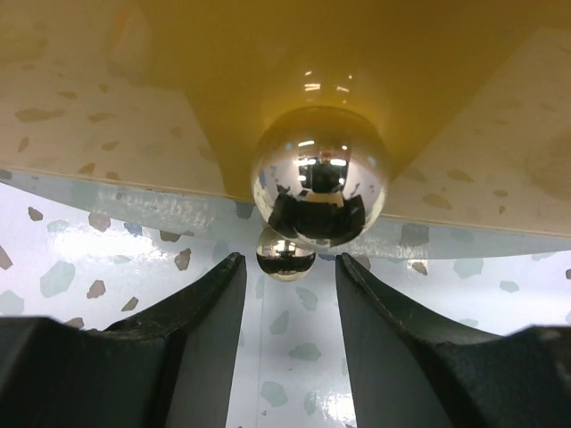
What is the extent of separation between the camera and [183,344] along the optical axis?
0.07 metres

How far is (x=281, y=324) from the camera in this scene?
193 millimetres

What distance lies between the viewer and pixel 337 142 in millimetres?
77

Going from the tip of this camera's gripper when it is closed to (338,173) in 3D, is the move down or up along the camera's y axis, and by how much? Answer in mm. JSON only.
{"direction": "up", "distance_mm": 28}

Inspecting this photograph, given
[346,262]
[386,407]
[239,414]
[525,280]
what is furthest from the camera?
[525,280]

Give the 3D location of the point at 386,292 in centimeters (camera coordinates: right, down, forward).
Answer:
(2.7, 2.1, 10.1)

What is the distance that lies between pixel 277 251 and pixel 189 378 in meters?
0.08

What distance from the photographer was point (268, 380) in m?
0.19

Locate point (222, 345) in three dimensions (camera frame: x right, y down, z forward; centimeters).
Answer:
(-2.1, 3.8, 10.5)

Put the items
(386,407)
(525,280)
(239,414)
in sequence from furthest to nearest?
(525,280) → (239,414) → (386,407)

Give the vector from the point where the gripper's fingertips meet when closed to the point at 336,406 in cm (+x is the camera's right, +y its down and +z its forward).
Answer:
(2.5, 8.2, 3.7)

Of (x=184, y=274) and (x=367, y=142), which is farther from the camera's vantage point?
(x=184, y=274)

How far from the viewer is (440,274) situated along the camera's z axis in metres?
0.20

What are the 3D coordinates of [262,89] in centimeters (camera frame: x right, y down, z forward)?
(-0.7, -2.8, 7.7)

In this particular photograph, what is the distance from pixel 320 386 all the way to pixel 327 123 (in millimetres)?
157

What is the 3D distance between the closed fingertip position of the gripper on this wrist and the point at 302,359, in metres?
0.07

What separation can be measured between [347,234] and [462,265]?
0.15 m

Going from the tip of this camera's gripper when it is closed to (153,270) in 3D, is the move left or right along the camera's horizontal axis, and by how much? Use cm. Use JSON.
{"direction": "left", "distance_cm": 7.6}

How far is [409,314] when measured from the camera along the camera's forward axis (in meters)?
0.08

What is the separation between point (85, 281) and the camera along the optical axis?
7.51 inches

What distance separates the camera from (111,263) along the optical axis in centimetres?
19.4

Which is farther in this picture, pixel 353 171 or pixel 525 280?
pixel 525 280

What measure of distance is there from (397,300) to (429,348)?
0.148 ft

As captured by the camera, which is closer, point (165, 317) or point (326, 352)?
point (165, 317)

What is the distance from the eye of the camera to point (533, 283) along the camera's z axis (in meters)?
0.21

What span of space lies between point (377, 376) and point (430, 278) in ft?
0.45

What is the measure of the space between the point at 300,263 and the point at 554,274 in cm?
16.8
